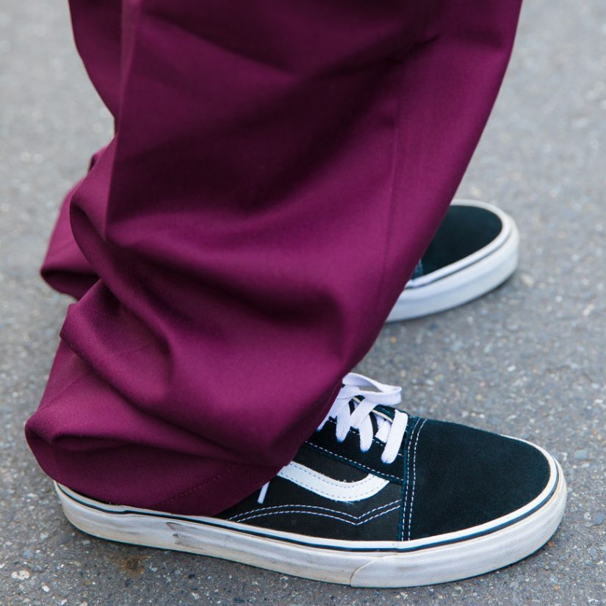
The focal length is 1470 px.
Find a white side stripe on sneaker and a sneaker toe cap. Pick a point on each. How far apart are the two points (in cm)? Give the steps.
White side stripe on sneaker: pixel (333, 485), depth ≈ 83.8 cm
Sneaker toe cap: pixel (468, 477), depth ≈ 84.8 cm
Difference across the image ≈ 7.8 cm
Depth difference = 84.8 - 83.8 = 1.0 cm
Total distance = √(difference across the image² + depth difference²) = √(7.8² + 1.0²) = 7.9 cm
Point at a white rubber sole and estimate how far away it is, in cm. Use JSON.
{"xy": [330, 552], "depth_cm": 83.3}
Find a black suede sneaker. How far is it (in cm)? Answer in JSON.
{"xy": [369, 504], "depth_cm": 83.6}
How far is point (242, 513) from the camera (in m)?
0.84
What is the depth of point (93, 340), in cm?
81.3
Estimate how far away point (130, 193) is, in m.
0.75
